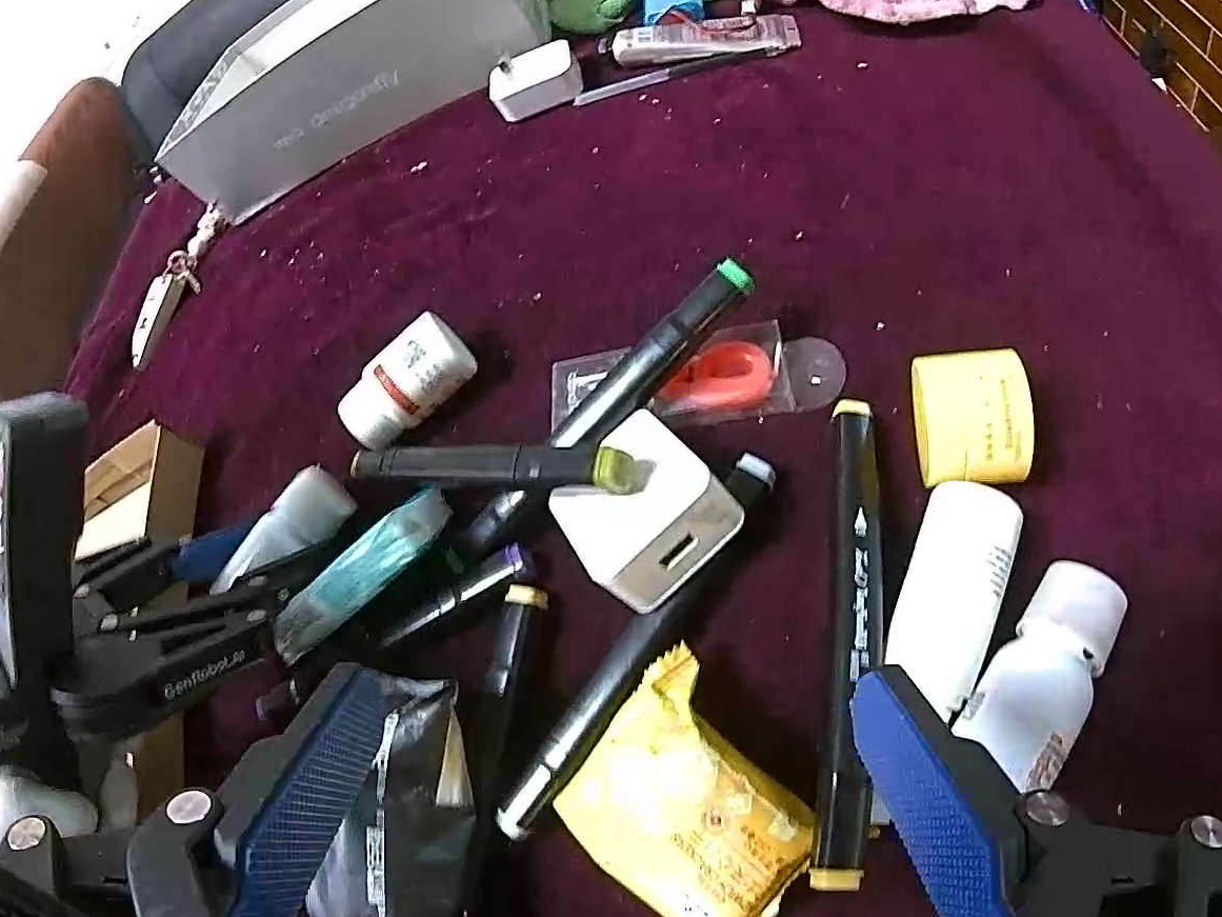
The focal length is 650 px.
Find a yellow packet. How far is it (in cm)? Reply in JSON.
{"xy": [688, 820], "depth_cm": 15.9}
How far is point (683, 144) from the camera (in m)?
0.276
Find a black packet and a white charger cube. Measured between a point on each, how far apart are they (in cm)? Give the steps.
Black packet: at (399, 852), depth ~ 16.5 cm
White charger cube: at (646, 510), depth ~ 18.3 cm
Difference in the image plane ~ 12.5 cm
Depth difference = 18.3 - 16.5 = 1.8 cm
Distance = sqrt(difference in the image plane**2 + depth difference**2) = sqrt(12.5**2 + 1.8**2) = 12.6 cm
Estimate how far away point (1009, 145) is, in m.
0.213
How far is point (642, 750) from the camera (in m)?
0.172
